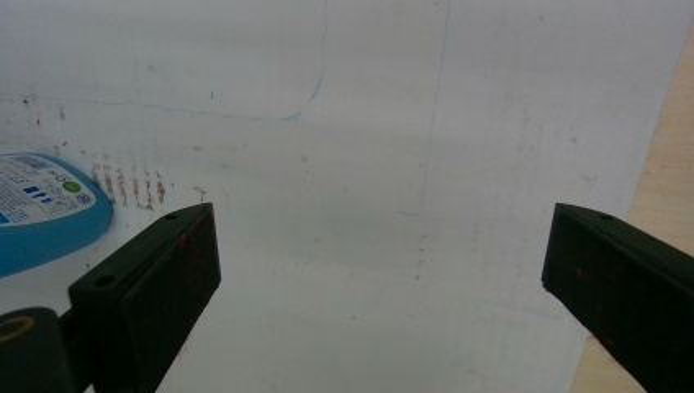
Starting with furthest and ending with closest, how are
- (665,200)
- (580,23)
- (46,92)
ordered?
(46,92) → (665,200) → (580,23)

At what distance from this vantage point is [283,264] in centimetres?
26.4

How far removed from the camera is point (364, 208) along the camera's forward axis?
241mm

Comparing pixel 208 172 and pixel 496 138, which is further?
pixel 208 172

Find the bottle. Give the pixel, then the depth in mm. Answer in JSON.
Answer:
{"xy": [45, 215], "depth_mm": 233}

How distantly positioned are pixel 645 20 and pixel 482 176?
0.375 feet

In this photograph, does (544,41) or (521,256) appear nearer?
(544,41)

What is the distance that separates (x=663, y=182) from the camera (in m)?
0.21

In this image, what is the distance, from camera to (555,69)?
0.656 feet

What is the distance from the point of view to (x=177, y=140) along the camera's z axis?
0.26 m

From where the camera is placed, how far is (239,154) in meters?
0.25

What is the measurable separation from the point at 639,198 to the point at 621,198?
15 mm

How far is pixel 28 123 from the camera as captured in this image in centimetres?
27.8

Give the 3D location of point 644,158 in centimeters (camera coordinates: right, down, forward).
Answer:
(17.1, -2.2, 20.3)

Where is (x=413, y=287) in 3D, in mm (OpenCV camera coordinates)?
(47, 64, 249)

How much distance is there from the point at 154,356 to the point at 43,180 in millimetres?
262

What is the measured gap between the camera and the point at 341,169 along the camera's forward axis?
23.8 cm

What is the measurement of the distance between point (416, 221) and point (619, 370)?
171mm
